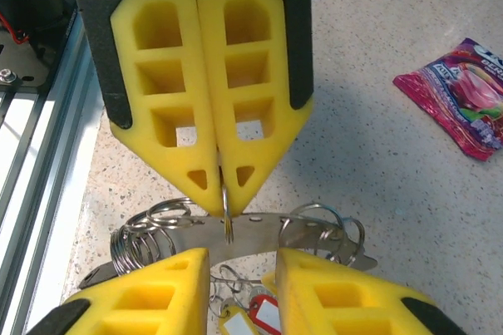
**As the camera sees it, on which side, left or right, is the red tag at (263, 314) free to be touched without a sideways swipe also catching the snack packet at (457, 88)?**
Left

**After mirroring the image top-to-bottom, on which side of the gripper, left or right, would the snack packet at (457, 88) sit?**
Right

